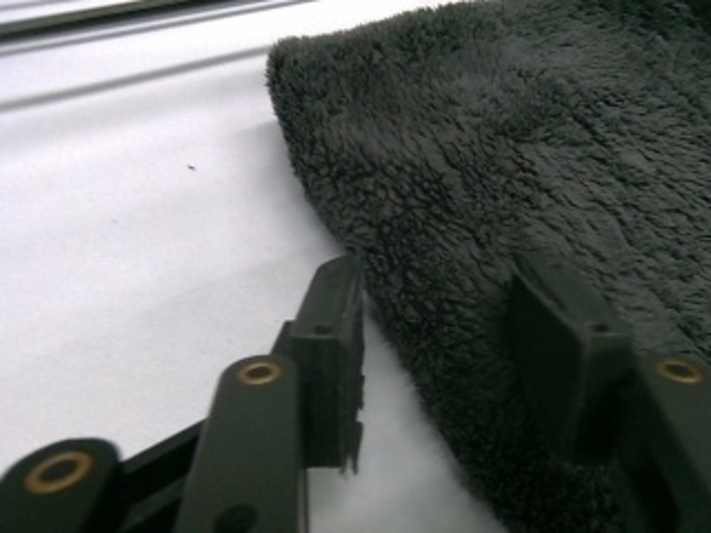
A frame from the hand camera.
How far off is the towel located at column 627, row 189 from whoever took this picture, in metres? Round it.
0.10 m

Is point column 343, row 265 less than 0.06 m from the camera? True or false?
false

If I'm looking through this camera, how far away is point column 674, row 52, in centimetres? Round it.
14 cm

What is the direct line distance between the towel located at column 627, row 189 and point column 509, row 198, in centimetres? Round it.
3 cm

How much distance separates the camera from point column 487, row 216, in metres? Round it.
0.10 m

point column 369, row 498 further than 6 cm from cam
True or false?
true

